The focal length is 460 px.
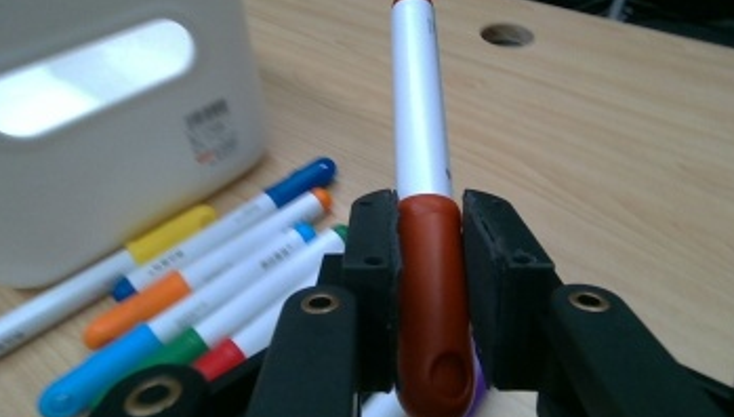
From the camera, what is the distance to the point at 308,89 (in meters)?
0.36

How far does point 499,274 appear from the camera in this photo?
2.84 inches

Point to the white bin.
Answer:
[80,78]

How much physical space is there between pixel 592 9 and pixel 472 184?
1.96 metres

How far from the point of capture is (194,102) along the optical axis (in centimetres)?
22.7

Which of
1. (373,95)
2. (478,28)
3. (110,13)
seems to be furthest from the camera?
(478,28)

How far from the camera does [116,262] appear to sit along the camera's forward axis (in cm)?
23.5

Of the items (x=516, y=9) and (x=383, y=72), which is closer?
(x=383, y=72)

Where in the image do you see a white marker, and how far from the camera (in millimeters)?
[421,142], 113 millimeters

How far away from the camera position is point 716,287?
0.22 metres

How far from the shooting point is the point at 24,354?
21.9 centimetres

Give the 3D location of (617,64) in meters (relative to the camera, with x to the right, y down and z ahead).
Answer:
(0.211, -0.121, 0.370)

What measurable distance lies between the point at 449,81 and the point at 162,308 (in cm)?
26.1

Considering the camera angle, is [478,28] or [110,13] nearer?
[110,13]

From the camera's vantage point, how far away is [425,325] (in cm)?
8.5

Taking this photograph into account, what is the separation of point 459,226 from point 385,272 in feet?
0.10

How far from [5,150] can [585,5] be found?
2.17 metres

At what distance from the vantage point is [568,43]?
397mm

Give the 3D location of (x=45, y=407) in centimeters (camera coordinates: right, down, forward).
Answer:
(-12.6, 7.8, 18.7)
